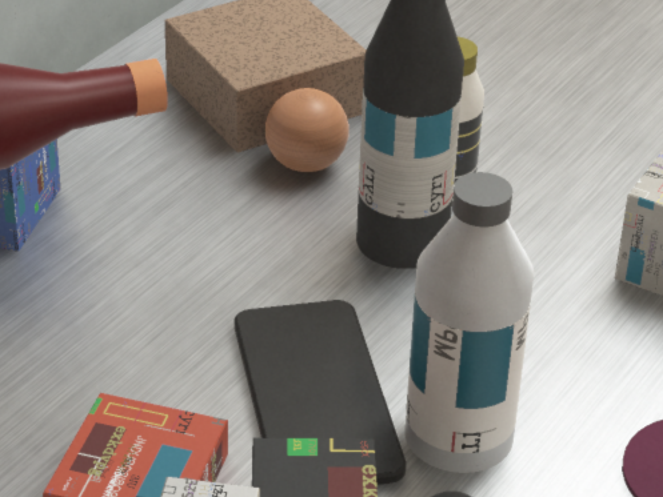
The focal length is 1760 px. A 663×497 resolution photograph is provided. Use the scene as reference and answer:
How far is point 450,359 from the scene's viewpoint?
93.0 centimetres

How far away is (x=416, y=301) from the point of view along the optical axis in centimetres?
93.4

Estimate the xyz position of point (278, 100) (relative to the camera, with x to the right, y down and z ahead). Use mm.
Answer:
(-36, -100, 1187)

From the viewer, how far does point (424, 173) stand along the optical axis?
1.078 m

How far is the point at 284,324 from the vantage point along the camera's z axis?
1061 mm

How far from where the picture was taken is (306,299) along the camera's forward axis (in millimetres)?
1094

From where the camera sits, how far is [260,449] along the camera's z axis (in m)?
0.884

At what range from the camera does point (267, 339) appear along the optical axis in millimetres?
1050

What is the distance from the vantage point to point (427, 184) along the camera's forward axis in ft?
3.555

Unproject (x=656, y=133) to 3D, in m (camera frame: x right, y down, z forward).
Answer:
(0.231, -0.081, 1.253)

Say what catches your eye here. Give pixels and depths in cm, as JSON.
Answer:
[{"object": "box", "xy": [130, 468], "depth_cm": 93.4}, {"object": "ball", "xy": [307, 129], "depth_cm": 116.4}]

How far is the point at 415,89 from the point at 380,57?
1.11 inches
